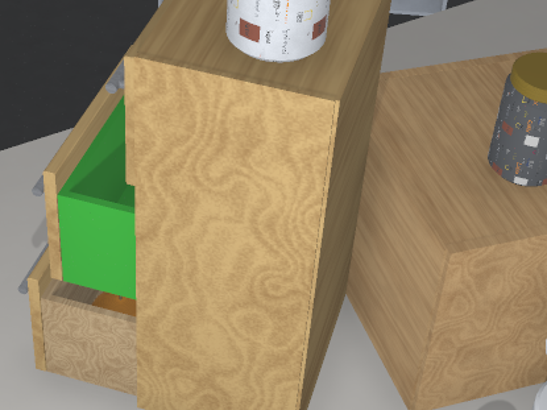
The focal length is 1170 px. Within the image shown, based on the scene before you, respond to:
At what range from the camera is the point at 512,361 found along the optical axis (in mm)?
1261

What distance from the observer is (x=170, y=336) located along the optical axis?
3.793ft

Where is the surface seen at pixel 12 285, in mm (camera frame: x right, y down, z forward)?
(-305, 94, 1364)

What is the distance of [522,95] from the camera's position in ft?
3.695

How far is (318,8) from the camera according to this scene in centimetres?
93.0

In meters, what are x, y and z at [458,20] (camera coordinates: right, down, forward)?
(0.295, -0.295, 1.866)

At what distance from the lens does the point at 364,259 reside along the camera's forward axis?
131.3 cm

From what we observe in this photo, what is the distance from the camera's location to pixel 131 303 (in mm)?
1254

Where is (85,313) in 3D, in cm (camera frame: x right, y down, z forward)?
(-19.1, 10.9, 118.6)

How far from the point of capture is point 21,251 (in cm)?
140.8

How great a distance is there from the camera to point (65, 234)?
3.672 ft

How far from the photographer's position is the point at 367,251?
1301 millimetres

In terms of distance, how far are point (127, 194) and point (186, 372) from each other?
20.9cm
